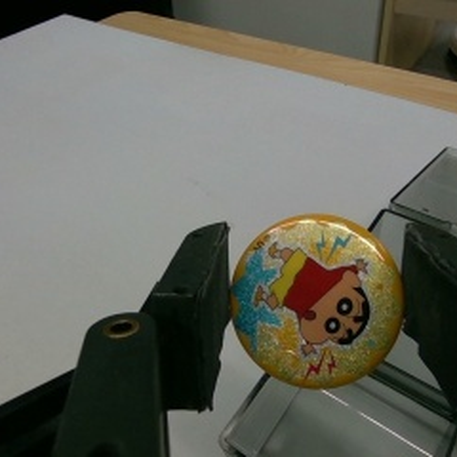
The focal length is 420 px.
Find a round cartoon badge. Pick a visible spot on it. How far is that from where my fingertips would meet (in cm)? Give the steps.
Where the fingertips would meet: pixel (311, 252), depth ≈ 11.2 cm
Round cartoon badge: pixel (317, 290), depth ≈ 8.6 cm
Ahead = object depth - fingertip depth = 8.6 - 11.2 = -2.6 cm
Right of the fingertips ≈ -0.1 cm
Down from the fingertips ≈ 0.6 cm
Distance = √(ahead² + right² + down²) = √((-2.6)² + (-0.1)² + 0.6²) = 2.7 cm
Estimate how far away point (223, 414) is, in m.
0.172
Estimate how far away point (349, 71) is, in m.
0.422
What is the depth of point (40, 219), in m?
0.262
